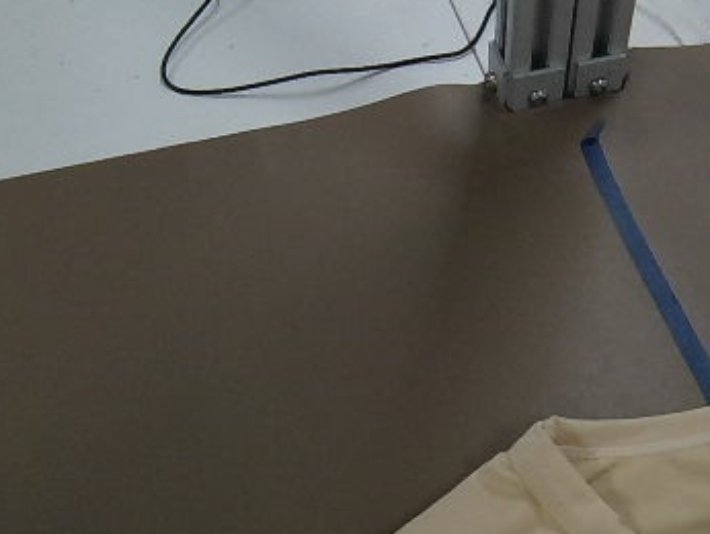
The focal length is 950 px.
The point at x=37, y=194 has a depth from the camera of 48.4 cm.
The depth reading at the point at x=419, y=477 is 36.3 cm.
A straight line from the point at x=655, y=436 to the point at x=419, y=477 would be 9.5 cm long.
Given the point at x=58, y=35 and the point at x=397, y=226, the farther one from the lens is the point at x=58, y=35.
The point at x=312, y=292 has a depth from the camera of 42.8 cm.
